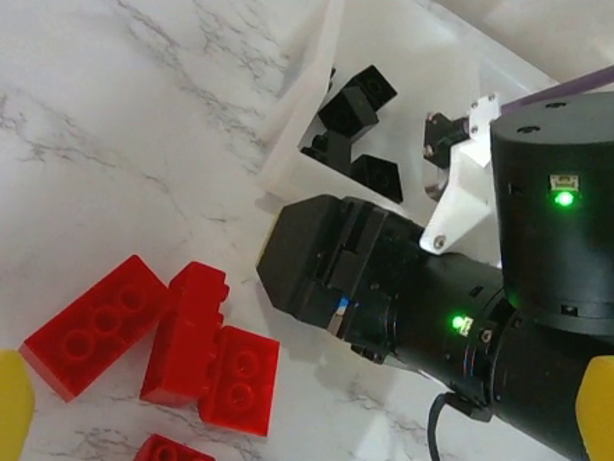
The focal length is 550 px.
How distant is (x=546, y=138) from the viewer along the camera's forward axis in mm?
150

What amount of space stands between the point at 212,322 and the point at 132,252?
0.062 m

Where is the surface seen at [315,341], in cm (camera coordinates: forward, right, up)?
(32.8, 0.5, -6.6)

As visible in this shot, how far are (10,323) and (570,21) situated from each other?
2.182 ft

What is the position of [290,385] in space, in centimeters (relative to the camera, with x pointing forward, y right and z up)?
(30.7, -0.9, -8.6)

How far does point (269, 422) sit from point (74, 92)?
0.209 m

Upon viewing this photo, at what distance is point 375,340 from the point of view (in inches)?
9.72

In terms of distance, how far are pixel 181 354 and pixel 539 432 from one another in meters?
0.148

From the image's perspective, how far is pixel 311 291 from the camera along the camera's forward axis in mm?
252

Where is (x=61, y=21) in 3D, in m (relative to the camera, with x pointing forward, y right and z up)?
(0.319, -0.147, 0.125)

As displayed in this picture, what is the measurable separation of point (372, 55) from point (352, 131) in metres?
0.082

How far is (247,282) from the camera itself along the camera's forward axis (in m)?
0.318

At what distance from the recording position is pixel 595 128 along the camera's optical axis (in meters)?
0.149

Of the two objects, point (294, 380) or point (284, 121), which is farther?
point (284, 121)

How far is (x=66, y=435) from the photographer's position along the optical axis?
236mm

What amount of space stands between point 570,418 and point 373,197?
7.40 inches

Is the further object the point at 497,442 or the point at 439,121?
the point at 497,442

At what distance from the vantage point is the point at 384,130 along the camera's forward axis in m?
0.437

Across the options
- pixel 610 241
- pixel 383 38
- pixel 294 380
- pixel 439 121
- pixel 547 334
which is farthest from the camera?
pixel 383 38

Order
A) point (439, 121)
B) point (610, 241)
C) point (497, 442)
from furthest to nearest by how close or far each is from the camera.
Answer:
point (497, 442)
point (439, 121)
point (610, 241)

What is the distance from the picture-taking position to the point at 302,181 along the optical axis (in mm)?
321

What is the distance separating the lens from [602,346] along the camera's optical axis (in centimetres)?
17.2

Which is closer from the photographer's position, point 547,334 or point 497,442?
point 547,334
